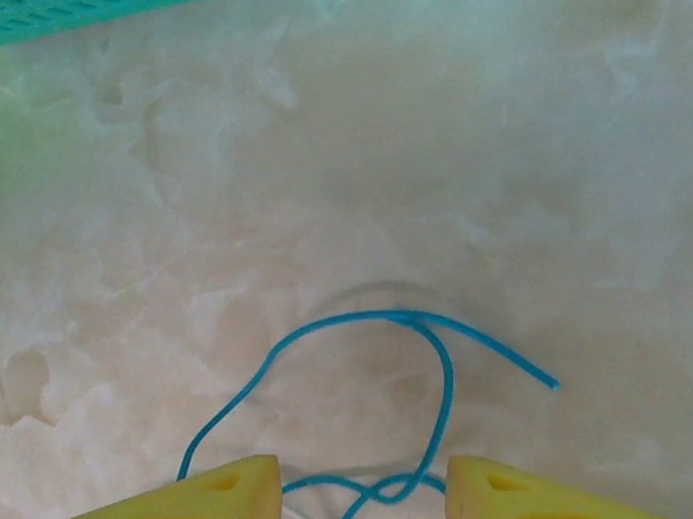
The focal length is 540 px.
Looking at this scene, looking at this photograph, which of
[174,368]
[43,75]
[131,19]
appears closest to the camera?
[174,368]

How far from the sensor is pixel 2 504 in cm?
19.6

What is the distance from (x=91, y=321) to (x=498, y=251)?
13.4cm

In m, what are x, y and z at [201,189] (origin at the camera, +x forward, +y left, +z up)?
(0.157, 0.041, 0.020)

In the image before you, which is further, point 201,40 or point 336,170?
point 201,40

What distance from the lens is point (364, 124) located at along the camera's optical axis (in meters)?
0.132

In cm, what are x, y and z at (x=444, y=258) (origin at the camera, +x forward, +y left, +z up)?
(11.9, -2.2, 0.0)

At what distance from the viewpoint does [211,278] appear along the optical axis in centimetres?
15.3

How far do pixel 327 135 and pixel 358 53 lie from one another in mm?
21

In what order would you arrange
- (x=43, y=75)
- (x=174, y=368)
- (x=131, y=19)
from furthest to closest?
(x=43, y=75), (x=131, y=19), (x=174, y=368)

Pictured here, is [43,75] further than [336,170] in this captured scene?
Yes

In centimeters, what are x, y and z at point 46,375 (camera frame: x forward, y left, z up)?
(18.8, 10.4, -4.0)

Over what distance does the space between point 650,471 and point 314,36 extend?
0.408 ft

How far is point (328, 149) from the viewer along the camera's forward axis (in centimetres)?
13.7

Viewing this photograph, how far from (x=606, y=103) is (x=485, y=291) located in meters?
0.044

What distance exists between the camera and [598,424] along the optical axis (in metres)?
0.101

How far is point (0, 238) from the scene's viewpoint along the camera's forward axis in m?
0.207

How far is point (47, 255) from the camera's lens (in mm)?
192

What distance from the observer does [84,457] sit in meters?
0.175

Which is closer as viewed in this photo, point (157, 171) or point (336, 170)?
point (336, 170)

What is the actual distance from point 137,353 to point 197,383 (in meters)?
0.027

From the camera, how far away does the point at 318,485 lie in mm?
131

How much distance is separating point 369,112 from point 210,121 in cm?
5.2
